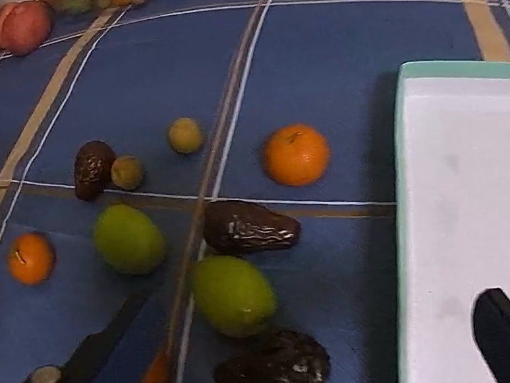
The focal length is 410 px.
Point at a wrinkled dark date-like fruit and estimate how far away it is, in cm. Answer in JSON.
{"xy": [290, 362], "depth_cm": 16.5}
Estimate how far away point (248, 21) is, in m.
0.366
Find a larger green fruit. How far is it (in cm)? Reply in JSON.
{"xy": [235, 300], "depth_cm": 18.7}
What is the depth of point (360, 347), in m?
0.196
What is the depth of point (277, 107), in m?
0.296
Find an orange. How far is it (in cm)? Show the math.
Position in the image: (297, 151)
Edge pixels: (264, 155), (329, 155)
Size in the image = 329 - 264 = 65 px
Real size ≈ 3.9 cm
Depth = focal length · real size / size in the image = 410 · 3.9 / 65 = 24.6 cm
